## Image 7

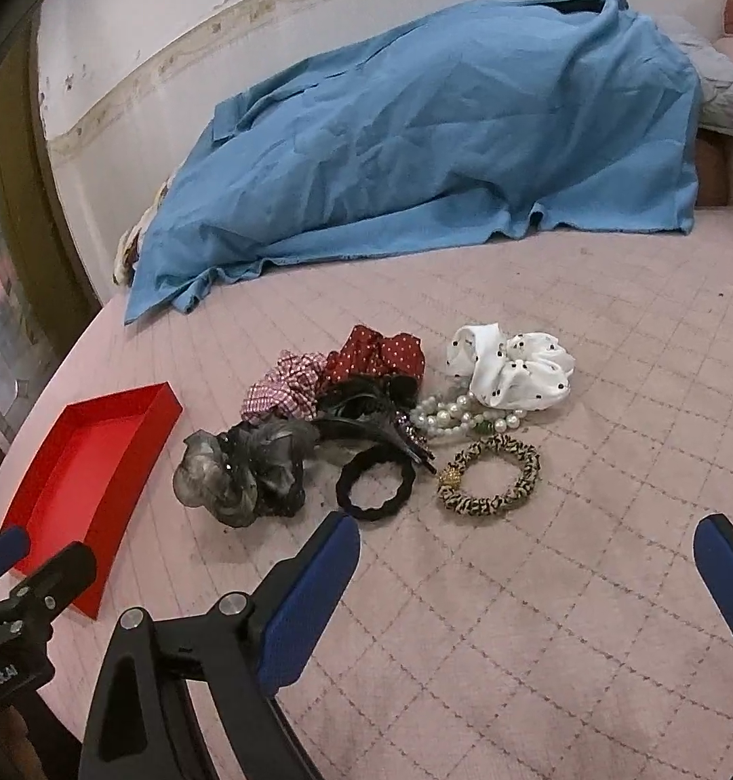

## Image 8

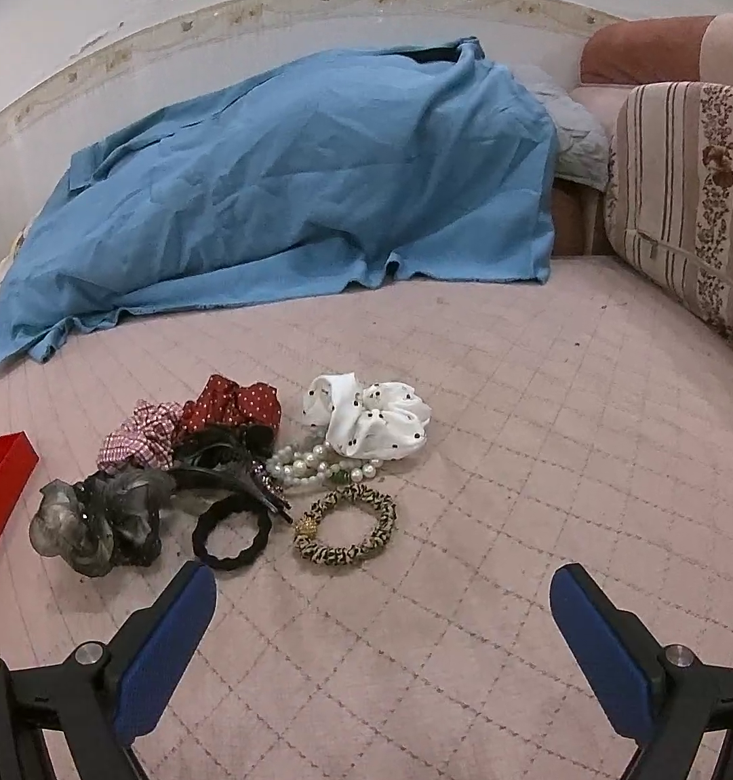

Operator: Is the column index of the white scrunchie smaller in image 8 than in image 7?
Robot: Yes
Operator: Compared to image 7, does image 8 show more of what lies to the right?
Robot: Yes
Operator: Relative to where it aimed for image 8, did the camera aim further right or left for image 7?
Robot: Left
